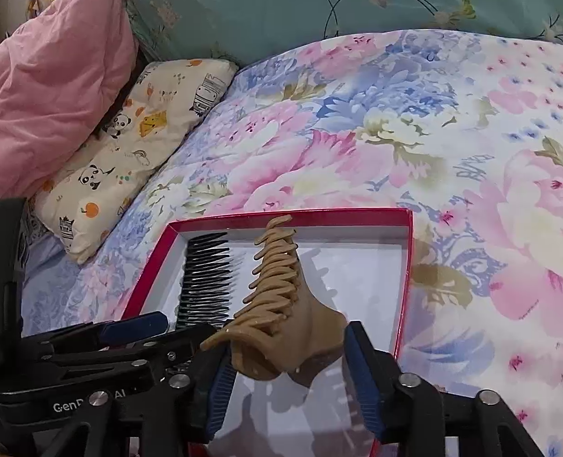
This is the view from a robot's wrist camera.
(1) How far away does pixel (466, 129) sit from the point where this was shot, in mm? A rough figure will do. Spell it out.
Solution: One hundred ninety millimetres.
(2) Find the panda-print pillow and give the pixel.
Solution: (137, 132)
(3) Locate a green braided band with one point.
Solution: No green braided band visible.
(4) What distance separates pixel (296, 372) from pixel (503, 169), in mm? A rough figure will do. Spell it out.
Solution: One hundred ninety-seven millimetres.
